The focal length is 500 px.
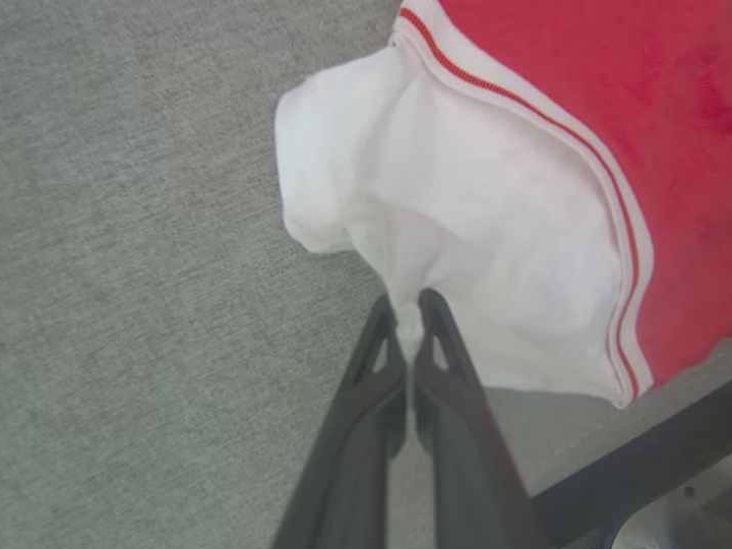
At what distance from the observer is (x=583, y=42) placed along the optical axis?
16.2 centimetres

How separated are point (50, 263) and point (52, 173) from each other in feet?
0.091

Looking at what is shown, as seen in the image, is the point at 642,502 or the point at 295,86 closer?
the point at 295,86

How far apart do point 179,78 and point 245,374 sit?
0.096m

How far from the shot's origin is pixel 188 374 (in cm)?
16.1

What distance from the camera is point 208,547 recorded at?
0.530ft

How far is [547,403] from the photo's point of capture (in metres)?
0.177

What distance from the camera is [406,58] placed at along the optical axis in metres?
0.155

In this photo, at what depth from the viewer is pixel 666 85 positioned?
0.163 meters

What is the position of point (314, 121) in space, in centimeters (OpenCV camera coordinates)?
(-1.5, -4.6, 15.2)

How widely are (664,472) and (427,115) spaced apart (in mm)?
382

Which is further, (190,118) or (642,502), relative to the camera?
(642,502)

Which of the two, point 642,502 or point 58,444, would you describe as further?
point 642,502

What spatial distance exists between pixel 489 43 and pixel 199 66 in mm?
94

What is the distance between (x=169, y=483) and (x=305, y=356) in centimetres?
5.6

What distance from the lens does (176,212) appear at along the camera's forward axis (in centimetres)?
16.2

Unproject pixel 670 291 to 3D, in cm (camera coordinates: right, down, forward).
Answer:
(10.5, 0.6, 16.0)

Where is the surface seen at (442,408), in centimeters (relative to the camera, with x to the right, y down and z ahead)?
(1.1, 2.0, 7.3)

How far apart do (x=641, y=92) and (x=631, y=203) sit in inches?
1.65

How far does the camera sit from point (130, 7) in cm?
16.6

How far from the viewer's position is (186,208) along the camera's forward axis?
0.162 meters
